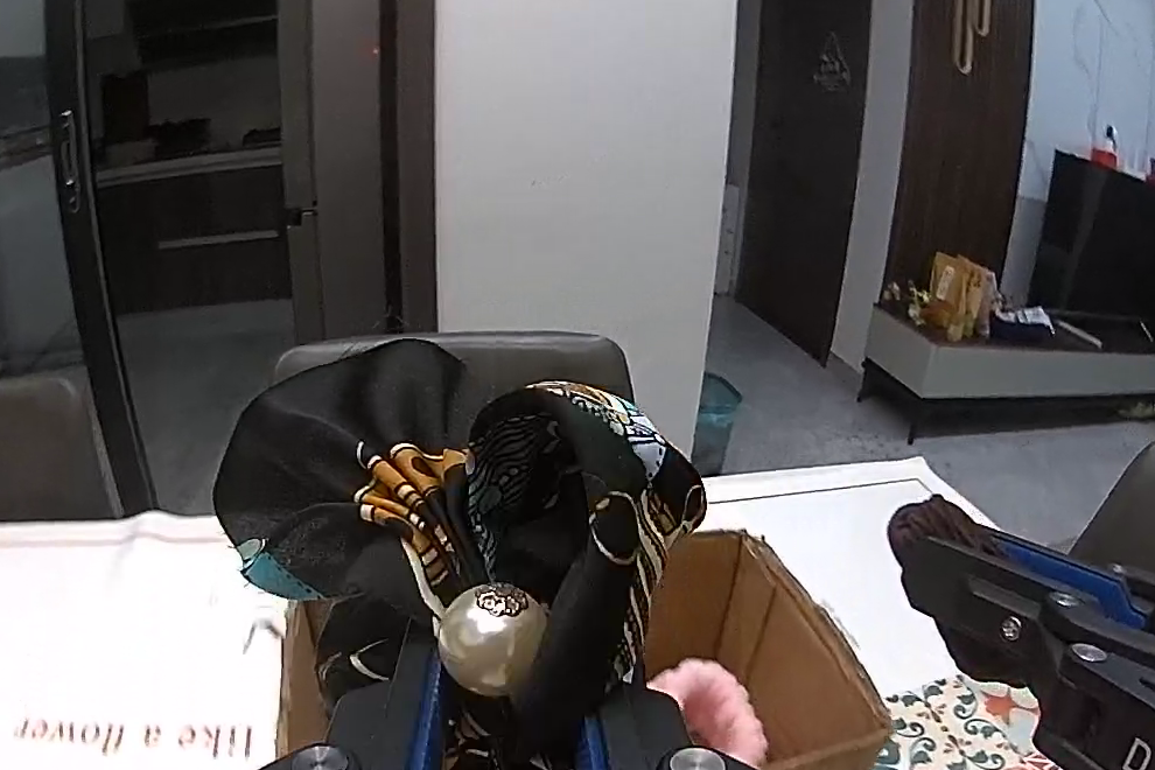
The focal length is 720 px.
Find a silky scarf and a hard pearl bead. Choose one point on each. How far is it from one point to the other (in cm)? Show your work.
Silky scarf: at (504, 541), depth ≈ 10.8 cm
Hard pearl bead: at (494, 635), depth ≈ 9.4 cm
Gap across the image ≈ 1.1 cm
Depth gap = 10.8 - 9.4 = 1.4 cm
Distance = √(gap across the image² + depth gap²) = √(1.1² + 1.4²) = 1.8 cm
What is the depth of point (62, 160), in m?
1.180
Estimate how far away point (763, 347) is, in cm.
302.2
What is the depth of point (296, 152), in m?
1.445
